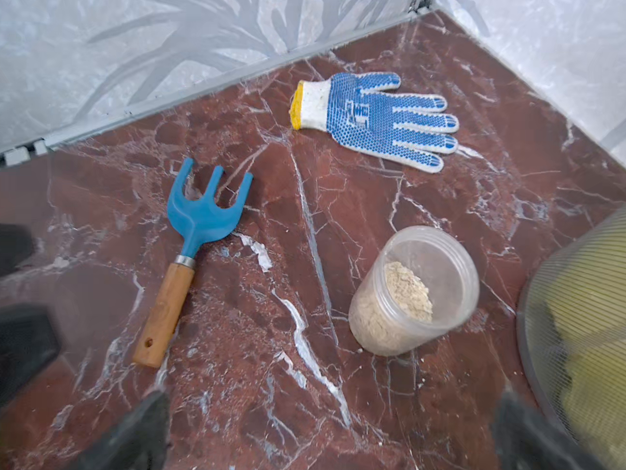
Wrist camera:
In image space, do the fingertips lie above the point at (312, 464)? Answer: yes
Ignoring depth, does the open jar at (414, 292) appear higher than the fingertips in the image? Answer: yes
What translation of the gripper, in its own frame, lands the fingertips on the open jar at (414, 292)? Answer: 5.4 cm to the right, 4.7 cm down, 11.0 cm forward
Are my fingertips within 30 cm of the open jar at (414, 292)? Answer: yes
